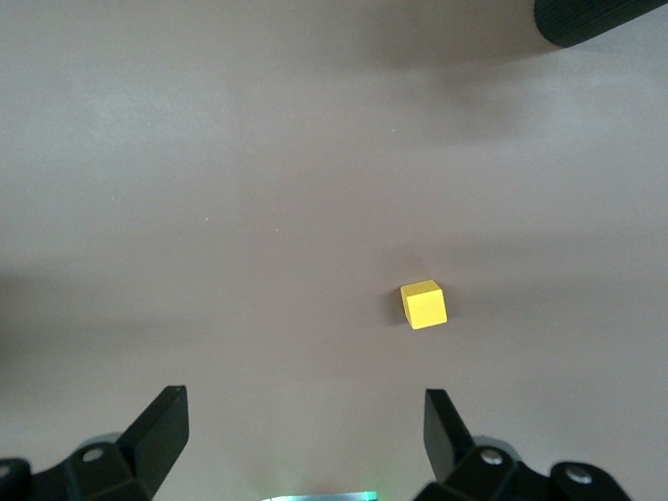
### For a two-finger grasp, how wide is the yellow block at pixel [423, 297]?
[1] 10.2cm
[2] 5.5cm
2

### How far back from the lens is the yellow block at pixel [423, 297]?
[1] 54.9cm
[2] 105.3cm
1

